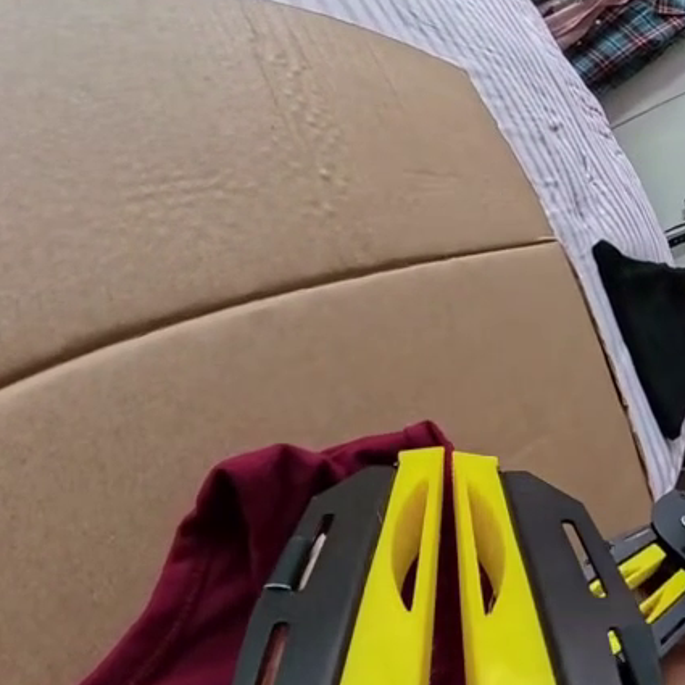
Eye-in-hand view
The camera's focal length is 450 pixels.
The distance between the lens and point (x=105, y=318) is 13.6 inches.
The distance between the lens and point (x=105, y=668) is 9.2 inches.
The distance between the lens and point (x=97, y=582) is 10.4 inches.
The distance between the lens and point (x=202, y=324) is 15.4 inches.
